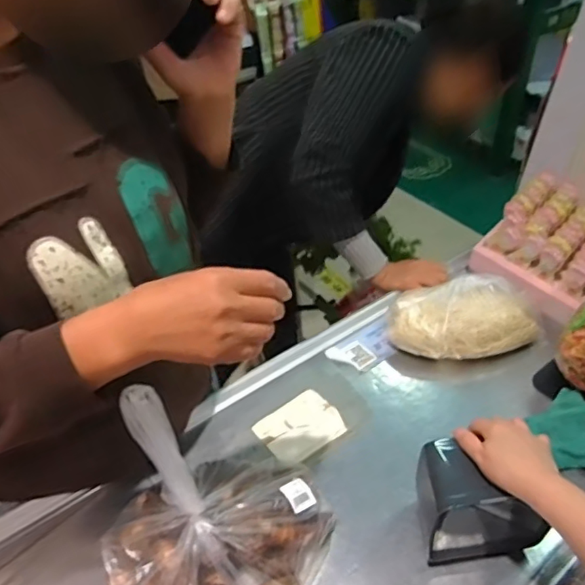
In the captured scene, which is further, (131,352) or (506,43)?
(506,43)

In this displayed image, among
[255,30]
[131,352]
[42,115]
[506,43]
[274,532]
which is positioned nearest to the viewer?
[131,352]

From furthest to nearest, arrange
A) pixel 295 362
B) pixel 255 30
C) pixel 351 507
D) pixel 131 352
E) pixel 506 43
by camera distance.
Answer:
pixel 255 30, pixel 506 43, pixel 295 362, pixel 351 507, pixel 131 352

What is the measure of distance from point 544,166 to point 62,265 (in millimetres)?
866

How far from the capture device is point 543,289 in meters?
0.93

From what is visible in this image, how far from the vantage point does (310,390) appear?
2.718 ft

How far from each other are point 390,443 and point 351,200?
0.43m

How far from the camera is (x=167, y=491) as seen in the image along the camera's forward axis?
1.866 ft

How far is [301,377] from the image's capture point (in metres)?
0.85

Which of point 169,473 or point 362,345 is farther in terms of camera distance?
point 362,345

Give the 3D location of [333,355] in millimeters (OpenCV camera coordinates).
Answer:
(70, 108, 888)

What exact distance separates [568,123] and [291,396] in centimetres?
69.7

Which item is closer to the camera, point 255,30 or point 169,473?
point 169,473

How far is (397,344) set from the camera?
2.881ft

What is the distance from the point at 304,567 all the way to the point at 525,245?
26.39 inches

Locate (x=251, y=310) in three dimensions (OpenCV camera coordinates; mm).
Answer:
(-36, 19, 505)

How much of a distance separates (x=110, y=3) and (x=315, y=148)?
409mm

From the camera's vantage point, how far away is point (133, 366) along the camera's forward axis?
0.50 m

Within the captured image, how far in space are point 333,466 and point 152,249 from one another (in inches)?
14.59

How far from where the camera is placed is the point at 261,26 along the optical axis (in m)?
2.17

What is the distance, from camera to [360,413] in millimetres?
796

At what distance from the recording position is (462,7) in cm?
113.2

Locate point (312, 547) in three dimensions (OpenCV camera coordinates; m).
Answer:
(0.023, 0.303, 0.606)
